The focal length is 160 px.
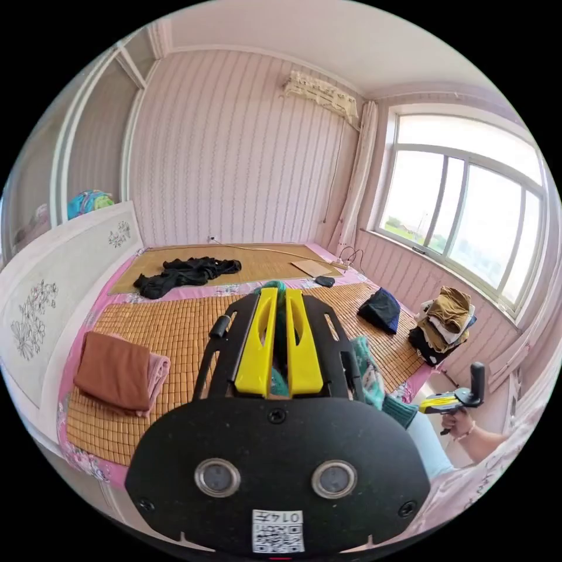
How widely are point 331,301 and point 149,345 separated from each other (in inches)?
42.03

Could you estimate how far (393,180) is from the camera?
1.591 meters

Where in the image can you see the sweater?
(369, 374)

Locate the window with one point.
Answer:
(468,205)

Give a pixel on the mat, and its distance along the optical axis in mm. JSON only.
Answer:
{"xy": [175, 327], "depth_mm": 692}

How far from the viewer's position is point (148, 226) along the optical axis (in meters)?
1.387

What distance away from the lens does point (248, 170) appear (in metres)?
1.499

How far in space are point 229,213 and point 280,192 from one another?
63.2 cm

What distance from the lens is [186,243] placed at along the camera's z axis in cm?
168.2

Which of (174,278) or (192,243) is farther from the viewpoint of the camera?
(192,243)

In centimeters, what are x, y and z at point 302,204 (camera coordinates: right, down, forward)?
(25.7, -105.2, 194.0)

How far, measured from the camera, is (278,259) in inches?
63.01

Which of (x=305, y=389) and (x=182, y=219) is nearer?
(x=305, y=389)

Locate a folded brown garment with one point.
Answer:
(114, 372)

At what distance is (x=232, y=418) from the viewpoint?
4.5 centimetres

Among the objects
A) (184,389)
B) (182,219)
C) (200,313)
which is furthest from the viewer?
(182,219)

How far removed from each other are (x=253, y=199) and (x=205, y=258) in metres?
0.915

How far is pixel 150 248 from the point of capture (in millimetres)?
1443

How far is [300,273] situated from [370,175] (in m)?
1.700

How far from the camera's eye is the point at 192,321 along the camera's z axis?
748 millimetres

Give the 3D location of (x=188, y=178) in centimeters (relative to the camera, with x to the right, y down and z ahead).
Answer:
(-96.9, -112.0, 131.8)
